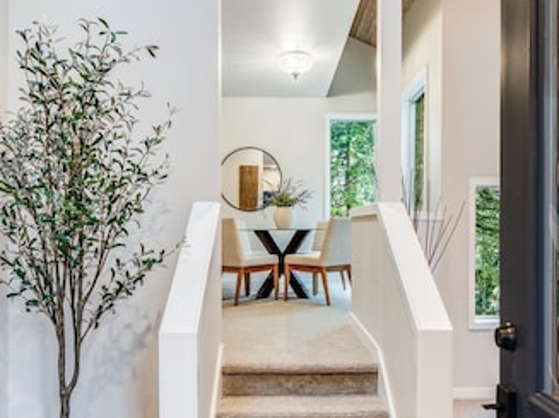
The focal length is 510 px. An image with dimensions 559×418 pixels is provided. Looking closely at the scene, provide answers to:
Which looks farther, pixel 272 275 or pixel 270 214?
pixel 270 214

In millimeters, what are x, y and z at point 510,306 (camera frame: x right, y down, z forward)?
(460, 195, 991)

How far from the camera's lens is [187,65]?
2.88 metres

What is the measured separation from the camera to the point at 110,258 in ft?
9.05

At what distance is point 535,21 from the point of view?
917 millimetres

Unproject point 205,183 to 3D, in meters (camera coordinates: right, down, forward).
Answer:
(-0.40, -0.14, 2.86)

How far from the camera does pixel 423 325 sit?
82.8 inches

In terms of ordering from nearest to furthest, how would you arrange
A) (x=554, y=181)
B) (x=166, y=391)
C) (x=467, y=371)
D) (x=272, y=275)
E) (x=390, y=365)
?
(x=554, y=181) → (x=166, y=391) → (x=390, y=365) → (x=467, y=371) → (x=272, y=275)

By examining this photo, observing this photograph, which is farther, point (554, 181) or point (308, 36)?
point (308, 36)

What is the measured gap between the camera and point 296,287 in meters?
5.10

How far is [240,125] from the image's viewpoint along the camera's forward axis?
23.3ft

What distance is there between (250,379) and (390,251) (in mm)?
1014

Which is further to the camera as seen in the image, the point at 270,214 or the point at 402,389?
the point at 270,214

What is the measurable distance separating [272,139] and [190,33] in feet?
13.9

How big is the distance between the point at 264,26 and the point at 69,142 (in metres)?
3.22

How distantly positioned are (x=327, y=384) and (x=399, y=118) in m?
1.64

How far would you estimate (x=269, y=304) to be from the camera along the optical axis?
15.5 feet

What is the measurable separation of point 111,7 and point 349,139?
15.3 ft

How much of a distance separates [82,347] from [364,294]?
1.68m

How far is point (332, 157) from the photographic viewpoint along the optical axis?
23.3 ft

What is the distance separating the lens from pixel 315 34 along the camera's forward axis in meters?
5.16

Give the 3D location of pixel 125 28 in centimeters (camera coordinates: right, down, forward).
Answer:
(-83, -98, 288)

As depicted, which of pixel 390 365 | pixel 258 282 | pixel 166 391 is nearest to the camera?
pixel 166 391
